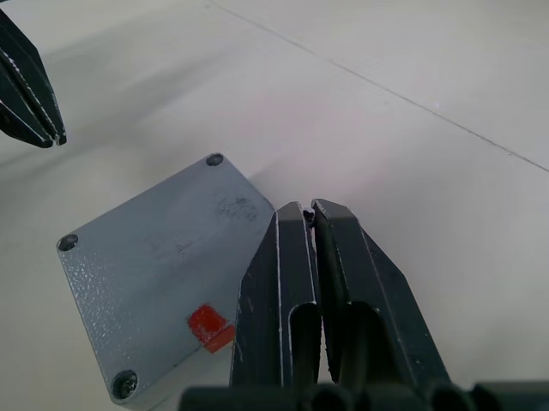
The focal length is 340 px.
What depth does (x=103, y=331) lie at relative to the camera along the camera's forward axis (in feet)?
0.34

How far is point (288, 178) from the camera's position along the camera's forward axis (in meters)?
0.20

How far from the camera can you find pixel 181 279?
0.12 metres

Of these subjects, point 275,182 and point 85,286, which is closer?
point 85,286

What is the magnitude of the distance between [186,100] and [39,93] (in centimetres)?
13.1

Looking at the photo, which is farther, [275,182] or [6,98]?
[275,182]

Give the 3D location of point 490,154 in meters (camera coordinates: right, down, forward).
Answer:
(0.132, -0.030, 0.205)

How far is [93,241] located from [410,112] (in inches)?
8.29

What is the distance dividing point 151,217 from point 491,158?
0.646 ft

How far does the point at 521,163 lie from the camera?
199mm

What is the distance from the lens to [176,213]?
136 millimetres

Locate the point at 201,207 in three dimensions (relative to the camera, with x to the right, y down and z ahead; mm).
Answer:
(-31, 2, 137)

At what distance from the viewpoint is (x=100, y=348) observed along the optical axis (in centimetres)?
10.2

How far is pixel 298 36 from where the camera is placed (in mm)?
310

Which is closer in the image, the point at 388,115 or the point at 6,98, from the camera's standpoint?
the point at 6,98

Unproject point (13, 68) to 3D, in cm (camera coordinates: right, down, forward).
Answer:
(-10.3, -5.2, 12.9)

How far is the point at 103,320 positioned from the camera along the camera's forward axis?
0.11 meters

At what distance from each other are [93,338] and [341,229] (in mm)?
86

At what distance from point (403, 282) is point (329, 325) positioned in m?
0.02

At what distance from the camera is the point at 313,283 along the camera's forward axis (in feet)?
0.21

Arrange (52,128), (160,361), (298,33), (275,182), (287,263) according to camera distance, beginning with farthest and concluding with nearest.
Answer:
(298,33) → (275,182) → (52,128) → (160,361) → (287,263)

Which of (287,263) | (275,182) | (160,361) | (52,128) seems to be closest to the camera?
(287,263)

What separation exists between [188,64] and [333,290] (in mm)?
277
